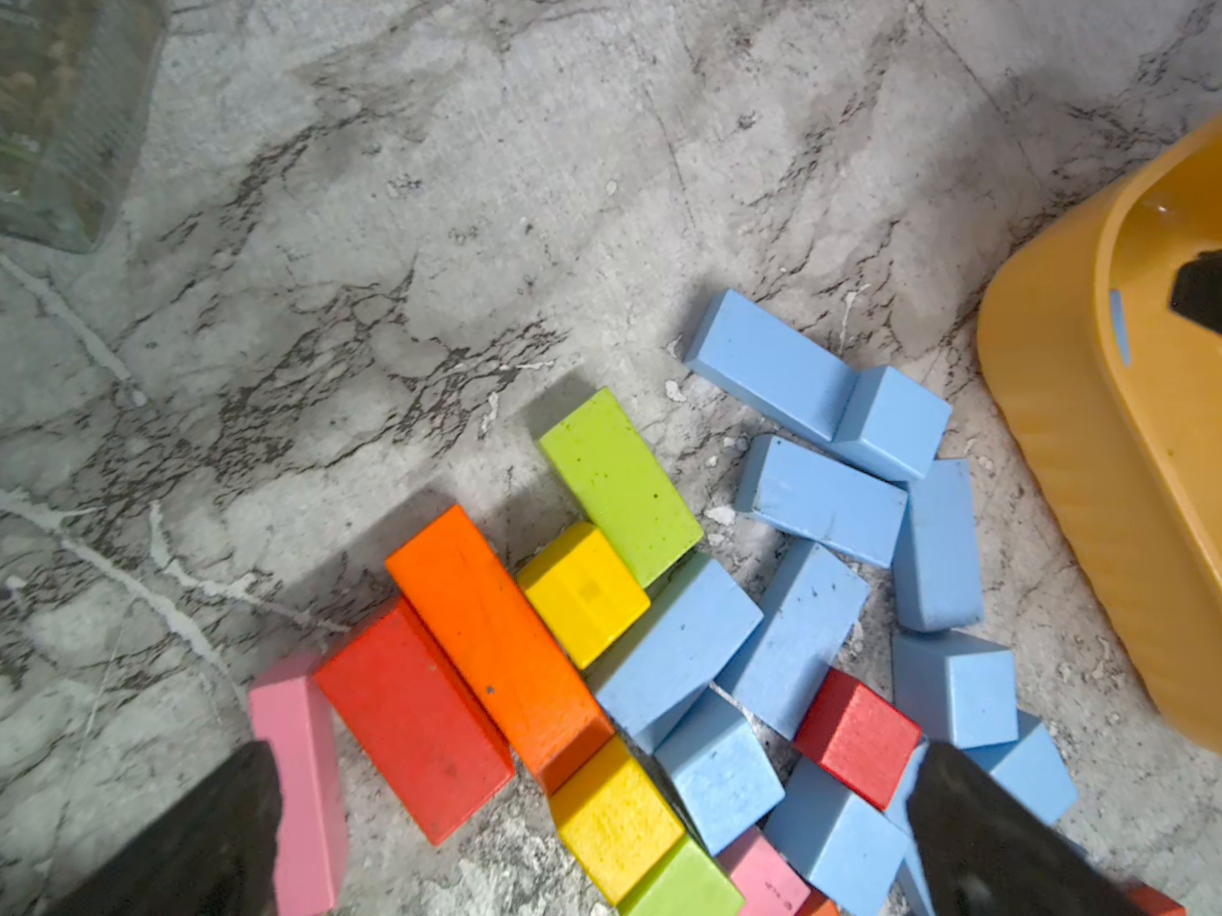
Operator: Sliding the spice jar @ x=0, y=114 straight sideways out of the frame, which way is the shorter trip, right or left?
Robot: left
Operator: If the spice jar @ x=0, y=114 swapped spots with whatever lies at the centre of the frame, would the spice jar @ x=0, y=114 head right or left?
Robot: right
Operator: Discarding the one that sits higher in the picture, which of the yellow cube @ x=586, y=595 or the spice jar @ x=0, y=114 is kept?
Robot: the yellow cube
